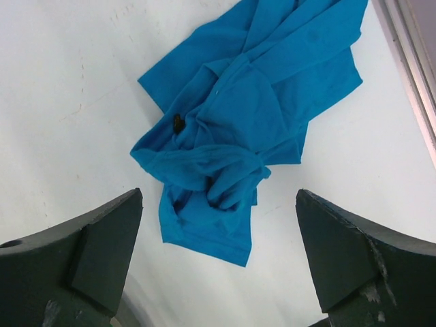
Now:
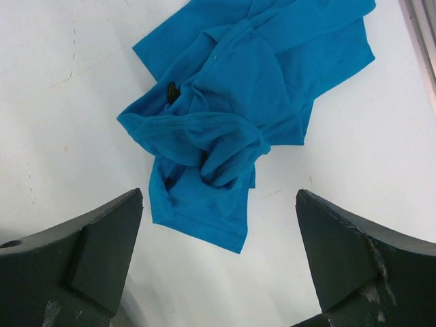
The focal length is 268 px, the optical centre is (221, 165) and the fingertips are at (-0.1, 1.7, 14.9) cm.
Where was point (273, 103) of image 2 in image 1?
[271, 130]
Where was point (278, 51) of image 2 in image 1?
[274, 81]
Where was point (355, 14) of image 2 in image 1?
[342, 44]
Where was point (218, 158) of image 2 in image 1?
[223, 184]
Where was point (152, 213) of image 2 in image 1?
[162, 234]
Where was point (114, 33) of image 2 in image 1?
[120, 67]
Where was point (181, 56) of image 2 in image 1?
[184, 89]
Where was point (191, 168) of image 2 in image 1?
[198, 193]
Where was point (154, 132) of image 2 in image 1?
[165, 165]
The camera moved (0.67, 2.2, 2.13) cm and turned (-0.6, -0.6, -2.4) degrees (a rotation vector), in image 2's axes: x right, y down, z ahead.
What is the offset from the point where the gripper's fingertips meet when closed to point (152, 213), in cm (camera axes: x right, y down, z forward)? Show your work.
In image 1: (162, 234)
Lens distortion: small
Without the rotation = (162, 234) rotated by (0.6, 0.6, 2.4) degrees = (162, 228)
Disparity in y = 228 − 213 = 15 px
Pixels from centre = 228 − 165 = 63 px
Depth = (focal length × move down − pixels from centre × move ahead) ÷ disparity = (268 × 2.2 − 63 × 2.13) ÷ 15 = (589.6 − 134.19) ÷ 15 = 455.41 ÷ 15 = 30.4 cm
Right of the camera = (x − centre x) × depth ÷ focal length = (152 − 221) × 30.4 ÷ 268 = -7.8 cm
Down from the camera = (y − centre y) × depth ÷ focal length = (213 − 165) × 30.4 ÷ 268 = 5.4 cm
From the fingertips = (right, down, depth) − fingertips = (-7.8, 5.4, 30.4) − (-0.1, 1.7, 14.9) = (-7.7, 3.7, 15.5) cm
Would closing now pinch that exact spot? no
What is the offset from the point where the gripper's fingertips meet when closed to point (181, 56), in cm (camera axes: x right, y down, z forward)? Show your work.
In image 1: (184, 89)
Lens distortion: small
Without the rotation = (184, 89) rotated by (0.6, 0.6, 2.4) degrees = (190, 85)
Disparity in y = 85 − 56 = 29 px
Pixels from centre = 85 − 165 = -80 px
Depth = (focal length × move down − pixels from centre × move ahead) ÷ disparity = (268 × 2.2 − (-80) × 2.13) ÷ 29 = (589.6 − (-170.4)) ÷ 29 = 760 ÷ 29 = 26.2 cm
Right of the camera = (x − centre x) × depth ÷ focal length = (181 − 221) × 26.2 ÷ 268 = -3.9 cm
Down from the camera = (y − centre y) × depth ÷ focal length = (56 − 165) × 26.2 ÷ 268 = -10.7 cm
From the fingertips = (right, down, depth) − fingertips = (-3.9, -10.7, 26.2) − (-0.1, 1.7, 14.9) = (-3.8, -12.4, 11.3) cm
Would closing now pinch that exact spot? no
